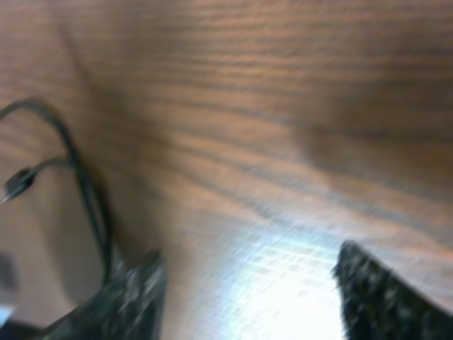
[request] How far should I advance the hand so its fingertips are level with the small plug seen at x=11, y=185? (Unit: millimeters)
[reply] The fingertips would draw level with the small plug seen at x=11, y=185 after a forward move of 159 millimetres.
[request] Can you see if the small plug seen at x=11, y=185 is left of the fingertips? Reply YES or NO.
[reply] YES
